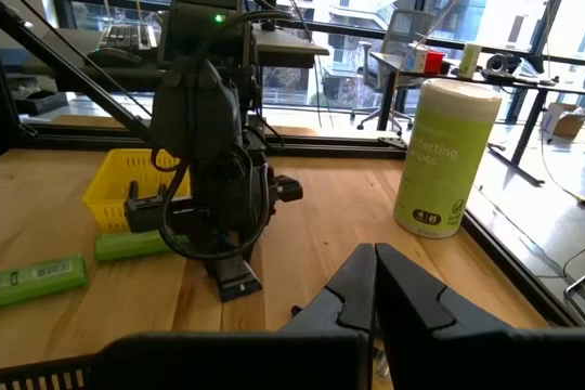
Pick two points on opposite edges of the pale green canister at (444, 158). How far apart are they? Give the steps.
True span ≈ 9.4 cm
Edges: (408, 150), (477, 167)
Span in the image = √((477 − 408)² + (167 − 150)²) = 71 px
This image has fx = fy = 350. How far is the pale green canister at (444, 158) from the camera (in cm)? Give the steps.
Depth = focal length × true span / span in the image = 350 × 9.4 / 71 = 46.3 cm
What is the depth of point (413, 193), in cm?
50.7
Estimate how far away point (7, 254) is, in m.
0.382
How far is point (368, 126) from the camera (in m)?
3.331
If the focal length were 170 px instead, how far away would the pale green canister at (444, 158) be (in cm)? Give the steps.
Depth = focal length × true span / span in the image = 170 × 9.4 / 71 = 22.5 cm
